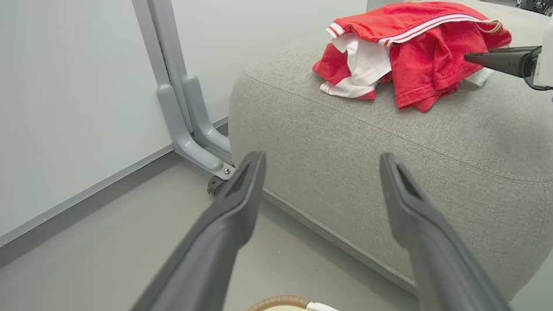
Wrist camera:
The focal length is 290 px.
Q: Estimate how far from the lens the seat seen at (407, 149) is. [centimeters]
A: 34.2 centimeters
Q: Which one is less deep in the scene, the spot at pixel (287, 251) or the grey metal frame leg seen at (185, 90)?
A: the spot at pixel (287, 251)
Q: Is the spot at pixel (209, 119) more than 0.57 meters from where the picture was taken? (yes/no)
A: yes
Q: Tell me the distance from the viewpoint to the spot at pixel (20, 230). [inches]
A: 23.3 inches
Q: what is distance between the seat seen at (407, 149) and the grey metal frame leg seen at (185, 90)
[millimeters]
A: 572 millimeters
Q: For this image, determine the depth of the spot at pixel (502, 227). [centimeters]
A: 29.4 centimeters
